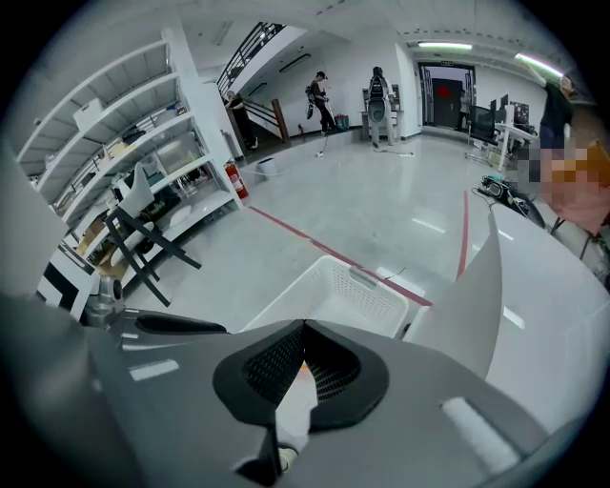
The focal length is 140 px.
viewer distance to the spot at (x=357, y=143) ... 261.1cm
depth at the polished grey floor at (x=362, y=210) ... 87.8cm
